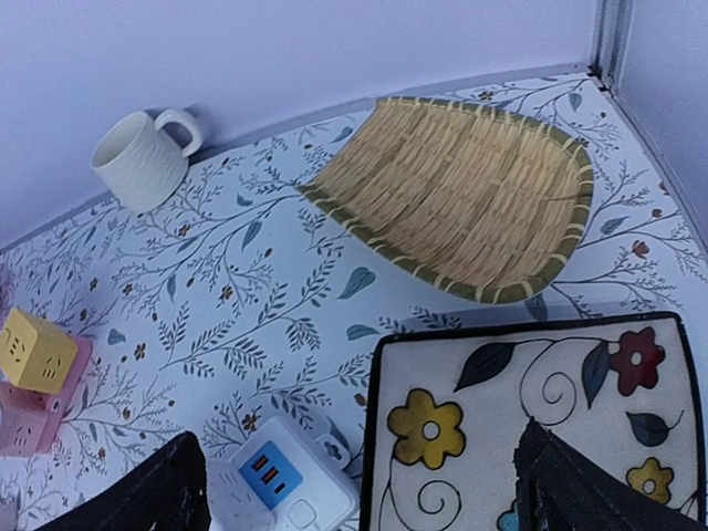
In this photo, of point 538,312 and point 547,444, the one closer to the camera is point 547,444.
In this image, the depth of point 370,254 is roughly 29.1 centimeters.
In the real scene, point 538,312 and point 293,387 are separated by 17.7 centimeters, point to point.
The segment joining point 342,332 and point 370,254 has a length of 6.4 centimeters.
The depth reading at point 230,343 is 28.7 centimeters.
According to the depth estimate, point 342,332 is 26.6 centimeters from the camera.
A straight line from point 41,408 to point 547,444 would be 42.9 centimeters long.
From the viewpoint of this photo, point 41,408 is 27.2 centimeters away.
